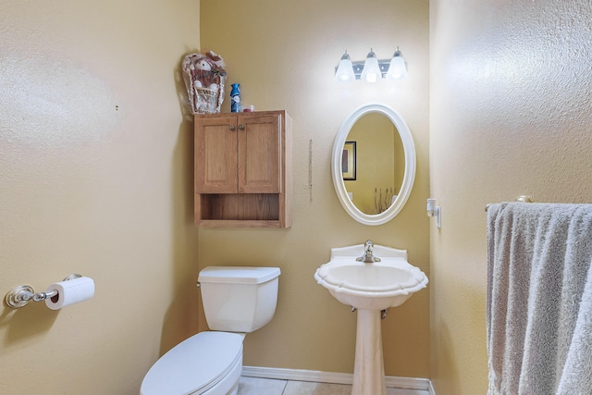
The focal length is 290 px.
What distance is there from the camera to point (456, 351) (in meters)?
1.28

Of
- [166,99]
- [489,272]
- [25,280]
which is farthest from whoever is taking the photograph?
[166,99]

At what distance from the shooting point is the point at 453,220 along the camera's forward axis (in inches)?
51.5

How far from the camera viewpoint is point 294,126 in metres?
1.93

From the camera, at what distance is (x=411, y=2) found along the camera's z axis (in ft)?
5.97

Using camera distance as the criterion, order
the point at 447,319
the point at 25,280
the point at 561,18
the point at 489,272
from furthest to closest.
1. the point at 447,319
2. the point at 25,280
3. the point at 489,272
4. the point at 561,18

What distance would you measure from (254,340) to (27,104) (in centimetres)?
174

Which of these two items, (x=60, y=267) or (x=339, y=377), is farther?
(x=339, y=377)

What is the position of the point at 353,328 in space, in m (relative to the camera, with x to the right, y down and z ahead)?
(0.37, 0.84, 1.89)

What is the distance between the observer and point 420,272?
1568mm

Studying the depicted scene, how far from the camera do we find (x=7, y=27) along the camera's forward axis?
0.93 metres

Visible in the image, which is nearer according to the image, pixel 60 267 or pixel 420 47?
pixel 60 267

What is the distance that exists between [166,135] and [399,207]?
1463mm

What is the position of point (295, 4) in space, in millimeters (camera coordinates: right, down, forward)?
(-3, -1267, 1932)

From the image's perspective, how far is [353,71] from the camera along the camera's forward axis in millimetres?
1830

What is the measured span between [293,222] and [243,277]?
0.47m

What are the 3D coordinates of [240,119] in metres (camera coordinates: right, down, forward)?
(-0.34, -0.47, 1.78)

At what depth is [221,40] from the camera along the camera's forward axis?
79.2 inches

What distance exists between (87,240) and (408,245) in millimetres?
1687

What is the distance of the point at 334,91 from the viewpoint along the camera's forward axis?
1.88 metres

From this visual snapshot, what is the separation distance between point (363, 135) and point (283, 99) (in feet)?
1.89

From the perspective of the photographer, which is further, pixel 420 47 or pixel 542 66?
pixel 420 47

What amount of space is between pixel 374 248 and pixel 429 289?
42 cm
